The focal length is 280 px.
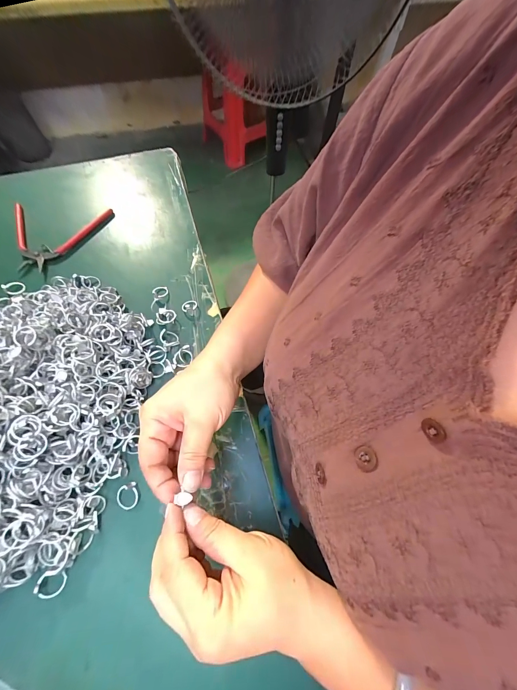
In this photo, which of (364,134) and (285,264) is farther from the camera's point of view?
(285,264)

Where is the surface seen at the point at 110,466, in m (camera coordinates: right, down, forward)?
(-0.142, 0.116, 0.273)

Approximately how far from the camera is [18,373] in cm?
27.6

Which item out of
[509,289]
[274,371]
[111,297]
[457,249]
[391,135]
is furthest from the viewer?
[111,297]

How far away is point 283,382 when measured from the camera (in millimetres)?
220

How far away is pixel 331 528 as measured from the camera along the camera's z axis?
0.176 metres

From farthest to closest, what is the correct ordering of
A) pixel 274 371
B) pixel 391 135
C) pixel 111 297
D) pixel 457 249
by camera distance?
pixel 111 297 → pixel 274 371 → pixel 391 135 → pixel 457 249

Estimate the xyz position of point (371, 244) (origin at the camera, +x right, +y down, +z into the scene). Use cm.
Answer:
(7.0, -6.3, 17.2)

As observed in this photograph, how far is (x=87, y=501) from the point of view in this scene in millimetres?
262

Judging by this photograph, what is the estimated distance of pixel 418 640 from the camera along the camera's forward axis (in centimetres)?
13.7

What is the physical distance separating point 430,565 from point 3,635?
0.334 metres

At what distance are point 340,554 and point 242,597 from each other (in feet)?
0.208

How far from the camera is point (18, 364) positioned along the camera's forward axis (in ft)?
0.904

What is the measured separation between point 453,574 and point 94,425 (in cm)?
29.4

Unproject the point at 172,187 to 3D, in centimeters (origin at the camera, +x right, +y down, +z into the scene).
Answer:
(-14.0, -25.7, 45.0)

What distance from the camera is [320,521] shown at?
187mm

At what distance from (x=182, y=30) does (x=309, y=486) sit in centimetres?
66.8

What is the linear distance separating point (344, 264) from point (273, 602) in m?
0.216

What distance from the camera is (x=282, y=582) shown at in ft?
0.589

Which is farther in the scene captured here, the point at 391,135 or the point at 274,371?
the point at 274,371

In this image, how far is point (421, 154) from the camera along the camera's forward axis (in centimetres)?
14.9

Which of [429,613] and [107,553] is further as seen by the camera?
[107,553]

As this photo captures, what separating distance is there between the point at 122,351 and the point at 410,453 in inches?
11.44
